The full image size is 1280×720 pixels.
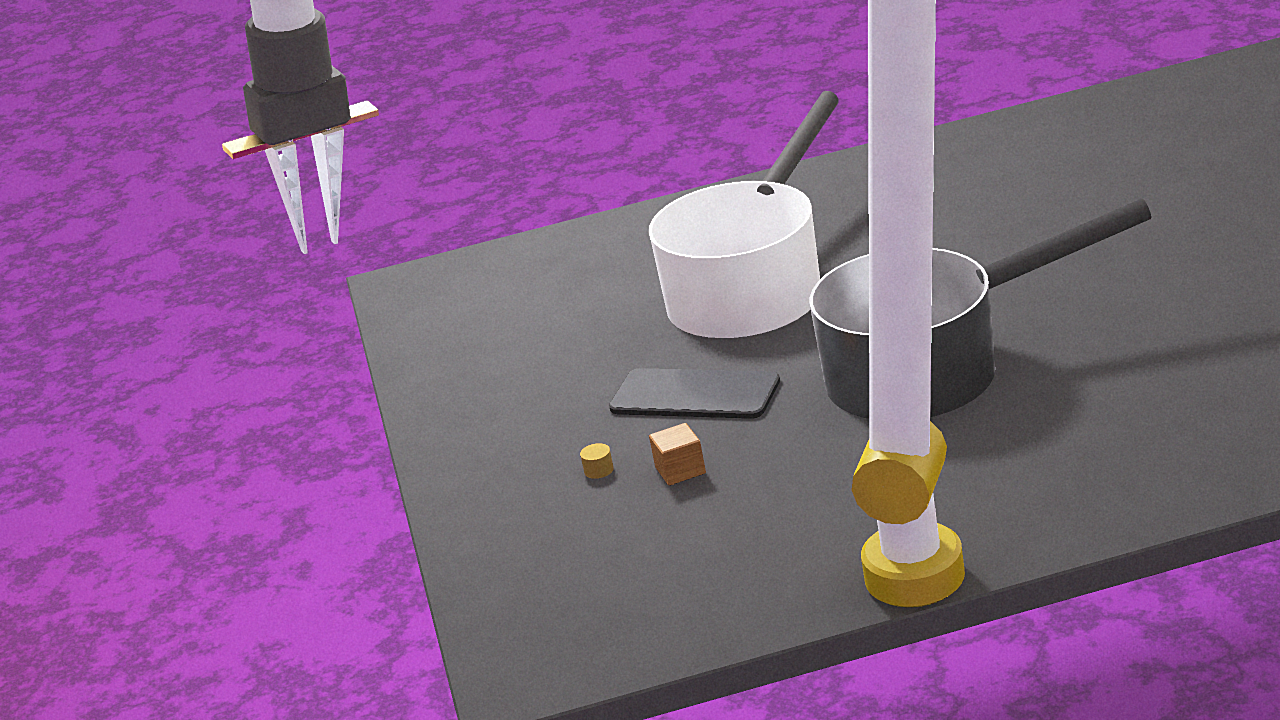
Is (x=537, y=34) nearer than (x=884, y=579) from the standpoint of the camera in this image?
No

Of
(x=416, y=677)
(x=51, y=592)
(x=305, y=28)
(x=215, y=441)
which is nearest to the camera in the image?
(x=305, y=28)

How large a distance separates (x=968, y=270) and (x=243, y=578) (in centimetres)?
169.9

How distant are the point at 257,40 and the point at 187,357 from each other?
2.50 meters

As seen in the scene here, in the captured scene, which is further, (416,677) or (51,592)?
(51,592)

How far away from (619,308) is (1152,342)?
571 millimetres

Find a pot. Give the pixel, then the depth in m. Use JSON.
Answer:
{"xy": [735, 227], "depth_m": 2.452}

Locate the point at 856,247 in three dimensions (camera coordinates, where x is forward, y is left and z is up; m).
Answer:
(2.459, -0.234, 0.121)

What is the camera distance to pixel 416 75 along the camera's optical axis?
5269 millimetres

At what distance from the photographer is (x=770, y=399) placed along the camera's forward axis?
221.2 centimetres

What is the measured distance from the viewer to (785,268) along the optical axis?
2311 mm

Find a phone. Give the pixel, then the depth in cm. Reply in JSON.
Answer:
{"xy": [695, 393], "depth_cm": 223.5}

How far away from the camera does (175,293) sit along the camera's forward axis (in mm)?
4484

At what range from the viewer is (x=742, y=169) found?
4.53 meters

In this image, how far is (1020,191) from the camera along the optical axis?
98.67 inches

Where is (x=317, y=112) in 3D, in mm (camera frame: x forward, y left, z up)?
(1854, 262, 201)

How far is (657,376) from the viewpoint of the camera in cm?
227.6

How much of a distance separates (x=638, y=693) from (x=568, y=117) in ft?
10.34

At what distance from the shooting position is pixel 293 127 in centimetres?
184.8
